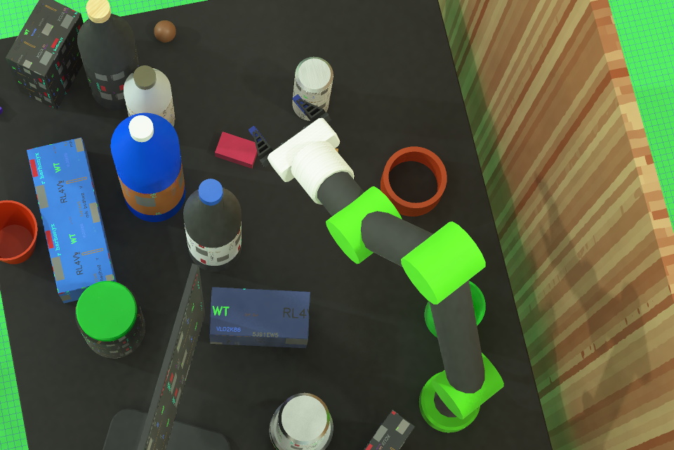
Relative to the camera, the can @ 313,84 sits at a depth of 2.1 m.
From where the picture was taken, the box @ 71,217 is about 2.1 m away.
In this image, the depth of the spot at 250,74 is roughly 2.3 m.
In the real scene, the can @ 313,84 and the box @ 71,217 are separated by 0.4 m, point to point.
